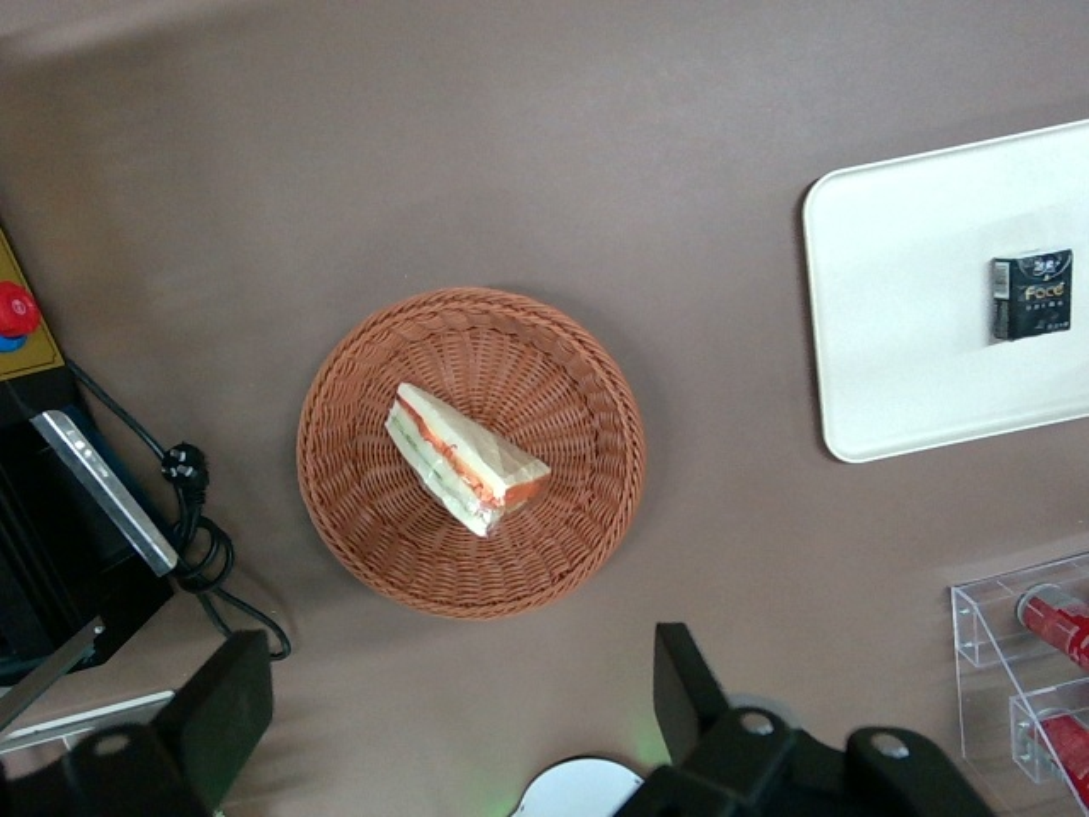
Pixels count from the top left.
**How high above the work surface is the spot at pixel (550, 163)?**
Approximately 0 mm.

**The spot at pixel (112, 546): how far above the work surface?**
Approximately 60 mm.

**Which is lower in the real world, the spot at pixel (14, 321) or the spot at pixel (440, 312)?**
The spot at pixel (440, 312).

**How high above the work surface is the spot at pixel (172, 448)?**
Approximately 19 mm.

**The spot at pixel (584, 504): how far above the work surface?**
Approximately 22 mm.

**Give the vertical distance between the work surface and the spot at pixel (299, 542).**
Approximately 0 mm.

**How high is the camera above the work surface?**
Approximately 584 mm.

